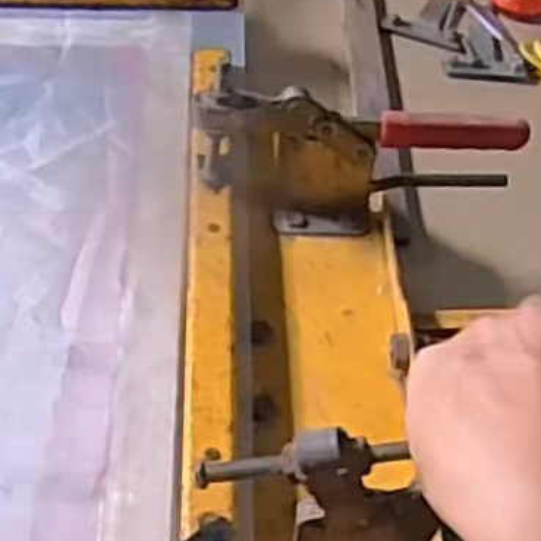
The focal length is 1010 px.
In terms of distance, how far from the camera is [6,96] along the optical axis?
81.3 centimetres

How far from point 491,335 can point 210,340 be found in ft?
0.91

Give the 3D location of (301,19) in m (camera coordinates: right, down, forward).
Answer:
(0.032, -0.255, 1.012)

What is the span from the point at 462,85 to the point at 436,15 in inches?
4.21

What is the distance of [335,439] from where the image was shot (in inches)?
17.76

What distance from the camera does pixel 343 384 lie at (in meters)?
0.65

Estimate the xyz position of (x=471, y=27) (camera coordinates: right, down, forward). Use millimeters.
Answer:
(204, -247, 1005)

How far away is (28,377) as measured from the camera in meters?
0.63

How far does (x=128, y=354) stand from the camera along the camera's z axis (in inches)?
25.20

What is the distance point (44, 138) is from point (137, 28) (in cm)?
15.3

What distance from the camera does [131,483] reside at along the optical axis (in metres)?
0.58

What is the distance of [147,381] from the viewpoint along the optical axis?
0.62 m

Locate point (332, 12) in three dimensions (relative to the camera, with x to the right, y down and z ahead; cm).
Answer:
(6.3, -26.3, 101.4)

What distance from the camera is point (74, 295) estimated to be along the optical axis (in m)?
0.68

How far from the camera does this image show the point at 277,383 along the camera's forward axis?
64.9 centimetres

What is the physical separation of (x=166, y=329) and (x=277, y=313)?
8.2 cm
